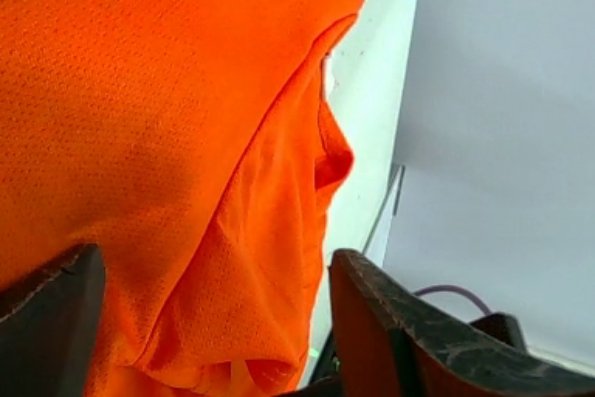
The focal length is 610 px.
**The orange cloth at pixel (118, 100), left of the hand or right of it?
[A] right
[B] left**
B

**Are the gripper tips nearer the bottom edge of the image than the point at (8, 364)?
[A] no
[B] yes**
A

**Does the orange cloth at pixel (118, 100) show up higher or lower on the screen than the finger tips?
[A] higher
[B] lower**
A

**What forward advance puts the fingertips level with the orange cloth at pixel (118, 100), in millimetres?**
15 millimetres

